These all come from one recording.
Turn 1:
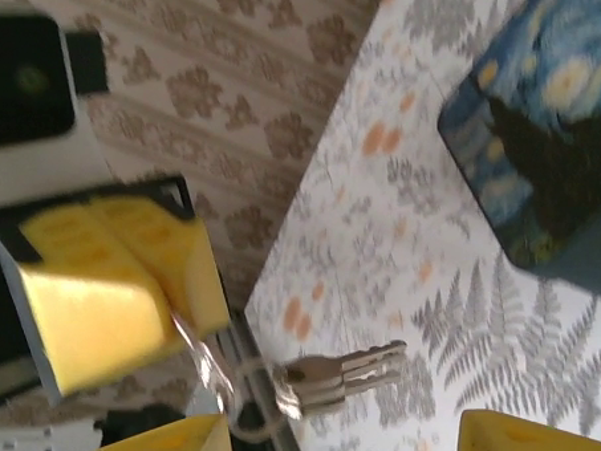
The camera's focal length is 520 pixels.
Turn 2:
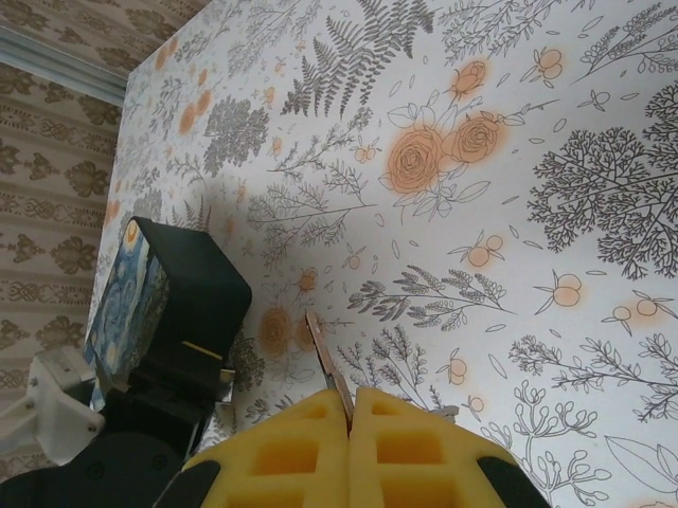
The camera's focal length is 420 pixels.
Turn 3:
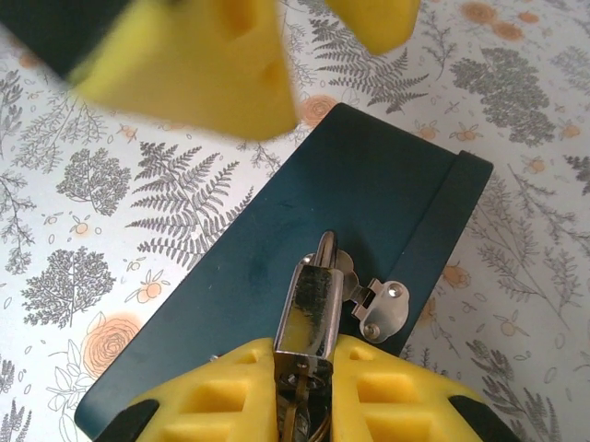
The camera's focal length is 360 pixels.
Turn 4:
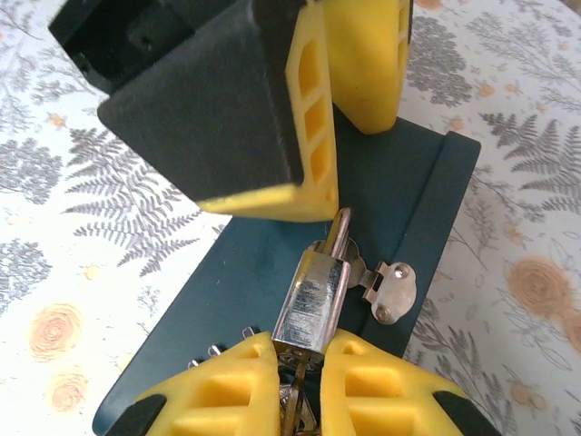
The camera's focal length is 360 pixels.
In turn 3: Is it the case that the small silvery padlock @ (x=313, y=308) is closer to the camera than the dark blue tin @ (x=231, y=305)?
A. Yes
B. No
A.
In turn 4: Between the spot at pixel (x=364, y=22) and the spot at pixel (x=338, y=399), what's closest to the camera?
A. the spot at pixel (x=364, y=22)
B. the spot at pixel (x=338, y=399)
B.
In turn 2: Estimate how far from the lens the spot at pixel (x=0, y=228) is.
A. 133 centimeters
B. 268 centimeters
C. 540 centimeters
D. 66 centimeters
D.
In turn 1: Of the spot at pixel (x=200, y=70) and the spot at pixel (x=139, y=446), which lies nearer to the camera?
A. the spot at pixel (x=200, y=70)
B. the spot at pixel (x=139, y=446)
B.
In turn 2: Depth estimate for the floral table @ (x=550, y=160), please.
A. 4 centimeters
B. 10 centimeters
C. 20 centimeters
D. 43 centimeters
C.
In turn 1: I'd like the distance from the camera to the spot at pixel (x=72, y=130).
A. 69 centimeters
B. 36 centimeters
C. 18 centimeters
C.
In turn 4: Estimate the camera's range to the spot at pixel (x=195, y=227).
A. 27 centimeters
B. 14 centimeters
A.
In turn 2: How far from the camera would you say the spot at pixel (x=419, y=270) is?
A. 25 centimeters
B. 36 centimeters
A.
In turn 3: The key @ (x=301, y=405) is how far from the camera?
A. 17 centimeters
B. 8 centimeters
B.
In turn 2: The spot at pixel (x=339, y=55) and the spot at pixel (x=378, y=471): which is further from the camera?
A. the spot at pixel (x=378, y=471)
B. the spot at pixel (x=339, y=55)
B.
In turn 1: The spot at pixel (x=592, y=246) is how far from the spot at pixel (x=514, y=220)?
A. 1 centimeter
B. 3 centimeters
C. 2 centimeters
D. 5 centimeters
B.
